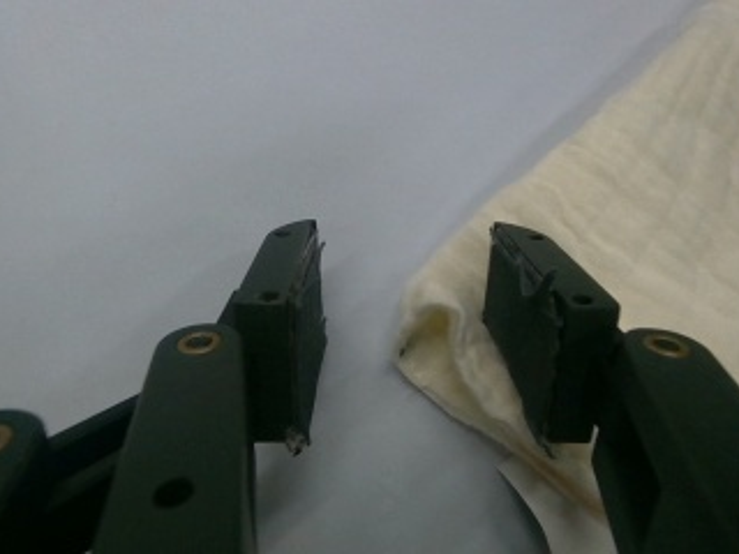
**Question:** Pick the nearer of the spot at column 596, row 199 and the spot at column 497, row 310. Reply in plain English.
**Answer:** That's the spot at column 497, row 310.

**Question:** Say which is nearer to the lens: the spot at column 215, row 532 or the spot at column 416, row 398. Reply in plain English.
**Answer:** Going with the spot at column 215, row 532.

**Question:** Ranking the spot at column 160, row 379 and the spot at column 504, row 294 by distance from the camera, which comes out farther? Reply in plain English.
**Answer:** The spot at column 504, row 294, it's more distant.

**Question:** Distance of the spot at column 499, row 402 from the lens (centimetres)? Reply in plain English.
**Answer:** It's roughly 8.8 cm from the lens.

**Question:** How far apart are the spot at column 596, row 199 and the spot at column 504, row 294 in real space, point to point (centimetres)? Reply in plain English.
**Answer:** Straight line: 6.1 cm.

